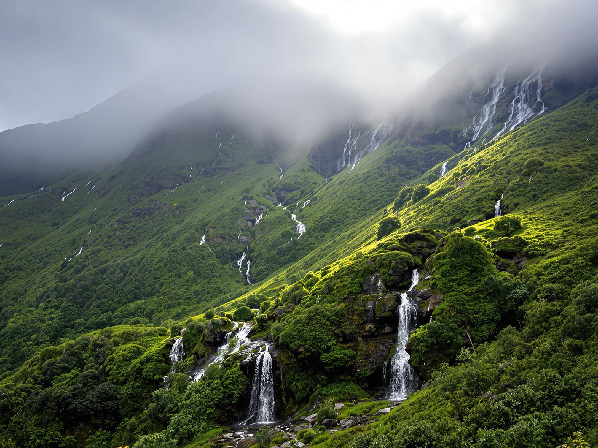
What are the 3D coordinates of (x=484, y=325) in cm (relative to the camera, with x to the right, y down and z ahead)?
(2368, 1301, 4234)

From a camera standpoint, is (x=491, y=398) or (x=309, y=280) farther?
(x=309, y=280)

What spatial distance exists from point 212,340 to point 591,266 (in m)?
65.4

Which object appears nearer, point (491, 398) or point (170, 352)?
point (491, 398)

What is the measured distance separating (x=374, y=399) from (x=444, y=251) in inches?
1028

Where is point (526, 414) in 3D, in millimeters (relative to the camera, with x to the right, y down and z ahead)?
(16571, 13966, 24316)

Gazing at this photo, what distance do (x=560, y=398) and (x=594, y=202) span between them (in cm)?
6429

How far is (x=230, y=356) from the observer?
57.7 meters

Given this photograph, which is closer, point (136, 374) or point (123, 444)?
point (123, 444)

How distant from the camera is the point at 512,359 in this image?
31.8 meters

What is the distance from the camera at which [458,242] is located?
52976mm

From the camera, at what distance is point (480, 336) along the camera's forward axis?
4128 cm

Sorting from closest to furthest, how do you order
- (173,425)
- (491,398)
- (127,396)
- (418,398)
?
(491,398), (418,398), (173,425), (127,396)

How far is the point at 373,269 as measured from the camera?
197ft

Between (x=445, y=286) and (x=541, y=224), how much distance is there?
38313mm

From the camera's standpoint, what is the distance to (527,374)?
28335 mm

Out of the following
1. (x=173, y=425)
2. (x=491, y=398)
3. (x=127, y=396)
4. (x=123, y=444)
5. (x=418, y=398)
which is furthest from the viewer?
(x=127, y=396)

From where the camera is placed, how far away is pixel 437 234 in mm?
69359

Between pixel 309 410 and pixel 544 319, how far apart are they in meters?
30.6

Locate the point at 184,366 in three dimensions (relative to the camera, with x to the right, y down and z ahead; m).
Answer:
(-23.91, 29.82, 65.94)

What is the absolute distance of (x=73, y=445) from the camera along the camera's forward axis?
5710 cm

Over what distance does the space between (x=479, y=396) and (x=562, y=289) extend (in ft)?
65.0

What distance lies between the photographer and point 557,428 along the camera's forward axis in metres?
21.9
